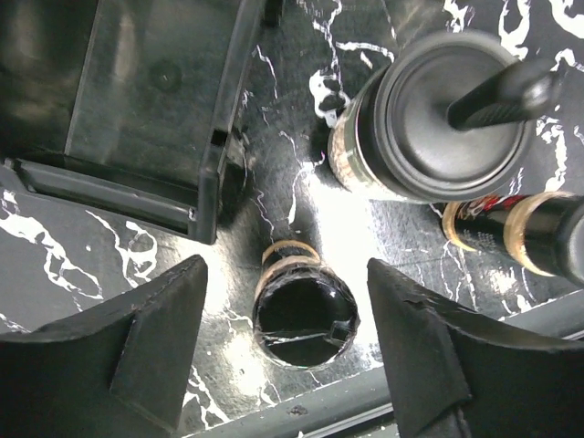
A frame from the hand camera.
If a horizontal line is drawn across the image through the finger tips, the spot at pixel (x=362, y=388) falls below it.
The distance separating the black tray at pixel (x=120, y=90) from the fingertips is 164 millimeters.
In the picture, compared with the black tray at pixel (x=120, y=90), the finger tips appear lower.
